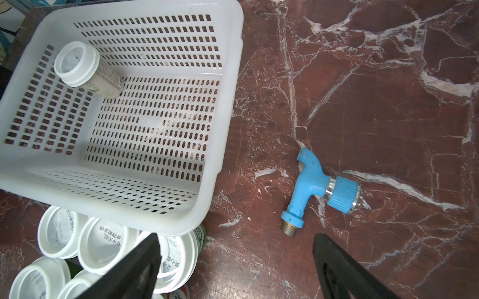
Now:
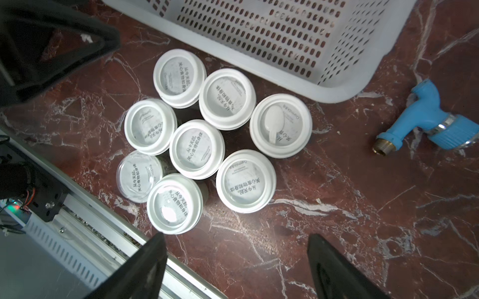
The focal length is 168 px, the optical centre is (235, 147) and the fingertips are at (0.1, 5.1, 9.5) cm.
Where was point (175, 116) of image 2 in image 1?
[66, 269]
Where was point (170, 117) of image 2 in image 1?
[58, 274]
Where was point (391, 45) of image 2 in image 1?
[218, 164]
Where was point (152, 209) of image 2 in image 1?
out of view
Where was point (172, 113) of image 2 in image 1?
[62, 268]
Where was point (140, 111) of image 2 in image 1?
[30, 275]
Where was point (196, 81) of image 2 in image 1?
[76, 230]
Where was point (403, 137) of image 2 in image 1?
[303, 211]
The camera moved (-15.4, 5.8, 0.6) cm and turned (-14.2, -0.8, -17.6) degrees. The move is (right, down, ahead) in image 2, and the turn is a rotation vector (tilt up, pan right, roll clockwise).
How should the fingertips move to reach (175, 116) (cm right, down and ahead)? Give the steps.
Match in image 1: (66, 269)
Lens distortion: small
Corrected for the turn = (66, 269) rotated by (14.2, 0.8, 17.6) degrees = (67, 166)
Disparity in x = 67 - 175 = -108 px
Pixels from centre = 67 - 235 = -168 px
Depth = (focal length * move right - pixels from centre * move ahead) / disparity = (168 * (-15.4) - (-168) * 0.6) / (-108) = (-2587.2 - (-100.8)) / (-108) = -2486.4 / (-108) = 23.0 cm
Right of the camera ≈ -8.3 cm
Down from the camera ≈ -3.9 cm
From the fingertips = (right, down, depth) - fingertips = (-8.3, -3.9, 23.0) - (0.1, 5.1, 9.5) = (-8.4, -9.0, 13.5) cm
Would closing now pinch that exact spot? no
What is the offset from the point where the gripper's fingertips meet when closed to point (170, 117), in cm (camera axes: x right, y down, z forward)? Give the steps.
Match in image 1: (58, 274)
Lens distortion: small
Corrected for the turn = (58, 274) rotated by (14.2, 0.8, 17.6) degrees = (60, 168)
Disparity in x = 60 - 170 = -110 px
Pixels from centre = 60 - 235 = -175 px
Depth = (focal length * move right - pixels from centre * move ahead) / disparity = (168 * (-15.4) - (-175) * 0.6) / (-110) = (-2587.2 - (-105)) / (-110) = -2482.2 / (-110) = 22.6 cm
Right of the camera ≈ -8.7 cm
Down from the camera ≈ -3.7 cm
From the fingertips = (right, down, depth) - fingertips = (-8.7, -3.7, 22.6) - (0.1, 5.1, 9.5) = (-8.8, -8.8, 13.1) cm
Would closing now pinch that exact spot? no
